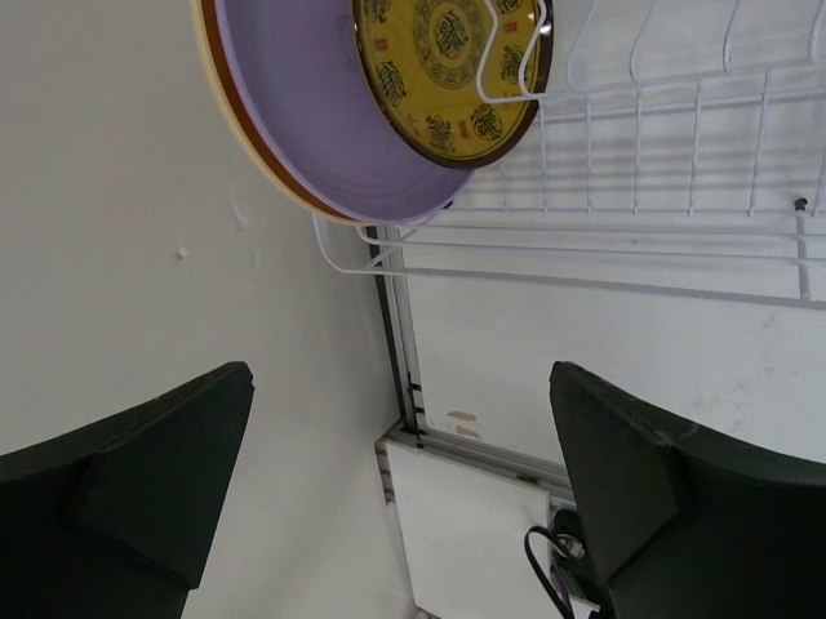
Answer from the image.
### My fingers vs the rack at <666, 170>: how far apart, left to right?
right: 16.4cm

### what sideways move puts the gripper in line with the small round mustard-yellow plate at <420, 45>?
right: 0.8cm

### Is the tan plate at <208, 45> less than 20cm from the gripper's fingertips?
yes

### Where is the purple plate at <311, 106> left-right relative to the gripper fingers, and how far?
left: 4.8cm

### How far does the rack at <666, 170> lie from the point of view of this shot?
about 31.6cm

